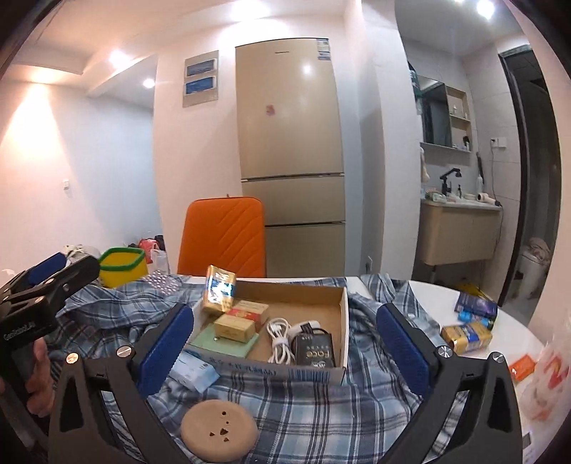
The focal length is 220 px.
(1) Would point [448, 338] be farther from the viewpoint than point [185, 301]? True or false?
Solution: false
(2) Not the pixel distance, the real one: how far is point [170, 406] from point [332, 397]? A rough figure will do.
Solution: Best guess: 7 in.
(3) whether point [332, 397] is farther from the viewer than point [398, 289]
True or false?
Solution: false
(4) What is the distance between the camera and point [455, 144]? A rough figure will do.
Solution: It's roughly 50 in from the lens.
